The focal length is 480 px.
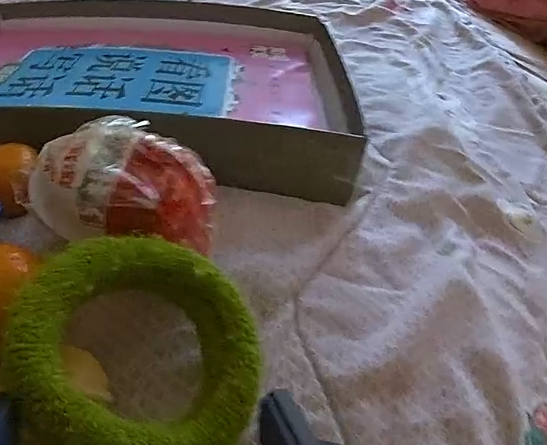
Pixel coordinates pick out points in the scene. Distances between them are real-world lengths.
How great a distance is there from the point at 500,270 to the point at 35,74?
326 millimetres

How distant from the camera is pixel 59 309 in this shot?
0.377 feet

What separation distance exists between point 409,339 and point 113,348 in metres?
0.111

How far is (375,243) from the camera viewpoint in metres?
0.219

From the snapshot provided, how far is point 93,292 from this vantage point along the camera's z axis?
4.98 inches

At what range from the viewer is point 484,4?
0.815 meters

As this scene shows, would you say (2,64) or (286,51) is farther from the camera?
(286,51)

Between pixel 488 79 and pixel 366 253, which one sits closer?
pixel 366 253

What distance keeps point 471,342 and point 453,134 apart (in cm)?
18.7

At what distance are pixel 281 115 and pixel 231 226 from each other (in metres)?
0.111

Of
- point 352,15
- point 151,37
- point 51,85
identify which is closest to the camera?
point 51,85

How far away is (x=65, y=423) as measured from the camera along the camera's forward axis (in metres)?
0.098

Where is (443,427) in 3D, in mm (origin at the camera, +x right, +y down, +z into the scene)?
(64, 68, 150)

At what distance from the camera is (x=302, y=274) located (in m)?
0.191

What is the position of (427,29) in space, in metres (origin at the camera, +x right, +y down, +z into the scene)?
(0.211, -0.245, 0.556)

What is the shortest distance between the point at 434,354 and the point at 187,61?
273 millimetres

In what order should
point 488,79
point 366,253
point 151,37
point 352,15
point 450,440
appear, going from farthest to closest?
point 352,15, point 488,79, point 151,37, point 366,253, point 450,440

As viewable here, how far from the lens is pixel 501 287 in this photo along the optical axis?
0.709 ft

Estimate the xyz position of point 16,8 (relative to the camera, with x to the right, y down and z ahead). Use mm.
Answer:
(-227, -215, 372)

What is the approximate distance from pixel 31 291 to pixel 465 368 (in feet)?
0.514

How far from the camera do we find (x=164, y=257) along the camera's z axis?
138 mm

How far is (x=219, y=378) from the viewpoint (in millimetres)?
130

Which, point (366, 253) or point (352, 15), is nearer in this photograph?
point (366, 253)
